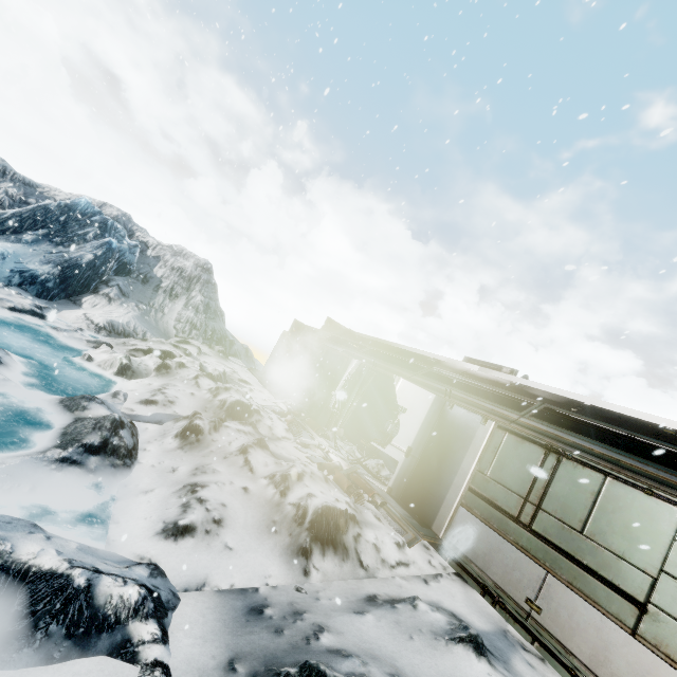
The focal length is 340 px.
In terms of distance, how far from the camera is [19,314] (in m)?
11.2

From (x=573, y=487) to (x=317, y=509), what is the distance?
4.24 m

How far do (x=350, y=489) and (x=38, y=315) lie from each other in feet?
40.4

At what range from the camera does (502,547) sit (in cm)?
598

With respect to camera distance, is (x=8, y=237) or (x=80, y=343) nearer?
(x=80, y=343)

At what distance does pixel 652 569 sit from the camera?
14.8 feet

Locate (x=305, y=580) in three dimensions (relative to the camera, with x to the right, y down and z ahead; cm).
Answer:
(-48, 348, 488)

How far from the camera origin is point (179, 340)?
1659 cm

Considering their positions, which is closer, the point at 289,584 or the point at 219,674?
the point at 219,674

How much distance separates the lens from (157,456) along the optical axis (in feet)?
21.8

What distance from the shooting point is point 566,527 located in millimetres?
5418

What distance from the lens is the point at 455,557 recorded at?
6527 millimetres

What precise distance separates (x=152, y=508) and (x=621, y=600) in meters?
6.77

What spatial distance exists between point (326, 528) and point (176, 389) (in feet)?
21.2

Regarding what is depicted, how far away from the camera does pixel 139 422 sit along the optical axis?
809cm

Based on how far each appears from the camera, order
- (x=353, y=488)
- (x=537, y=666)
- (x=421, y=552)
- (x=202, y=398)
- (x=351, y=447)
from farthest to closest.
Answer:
(x=351, y=447) → (x=202, y=398) → (x=353, y=488) → (x=421, y=552) → (x=537, y=666)

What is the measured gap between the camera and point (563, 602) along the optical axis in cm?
505

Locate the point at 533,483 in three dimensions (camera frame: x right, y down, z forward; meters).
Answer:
(3.49, 2.60, 6.06)

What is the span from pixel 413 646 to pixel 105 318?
51.5ft

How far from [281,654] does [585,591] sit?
446 centimetres

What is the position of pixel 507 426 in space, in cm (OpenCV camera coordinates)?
(344, 180, 690)

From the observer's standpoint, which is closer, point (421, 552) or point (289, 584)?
point (289, 584)

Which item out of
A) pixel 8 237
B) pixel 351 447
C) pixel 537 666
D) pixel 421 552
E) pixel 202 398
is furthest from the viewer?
pixel 8 237
